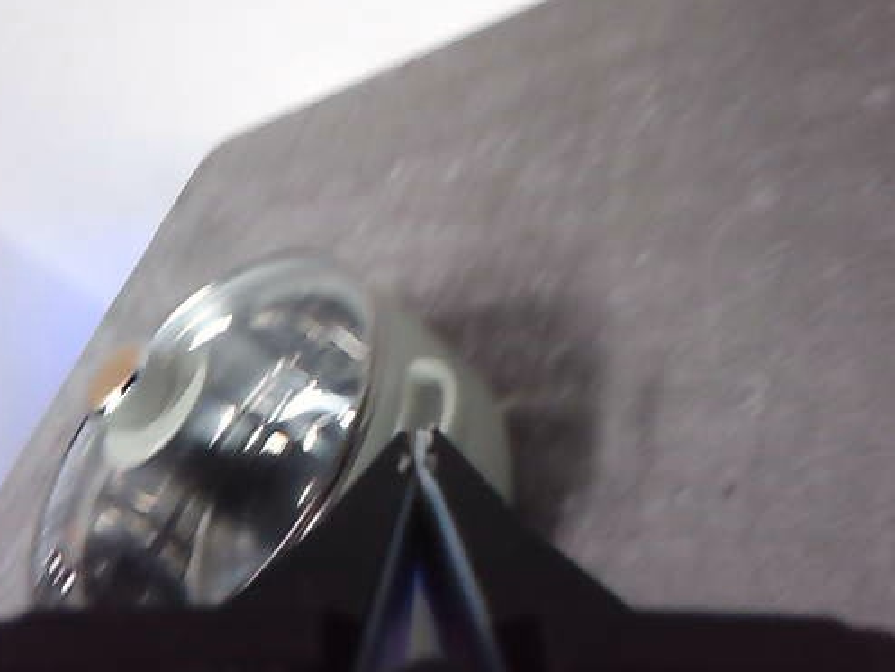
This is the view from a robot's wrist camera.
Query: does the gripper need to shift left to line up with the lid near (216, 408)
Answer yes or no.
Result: Yes
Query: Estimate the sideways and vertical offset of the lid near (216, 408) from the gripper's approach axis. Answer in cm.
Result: Left 12.2 cm, then down 17.1 cm.
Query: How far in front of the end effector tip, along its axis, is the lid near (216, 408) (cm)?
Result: About 32.0 cm.
